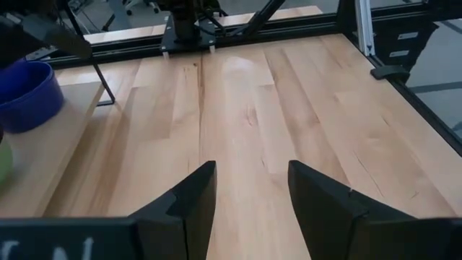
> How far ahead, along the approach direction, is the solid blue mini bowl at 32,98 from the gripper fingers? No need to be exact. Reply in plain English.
The approach depth from the fingertips to the solid blue mini bowl at 32,98 is about 8 in.
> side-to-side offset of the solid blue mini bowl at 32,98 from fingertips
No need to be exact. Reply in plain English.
For the fingers to line up with the solid blue mini bowl at 32,98, the hand should shift 11 in to the left.
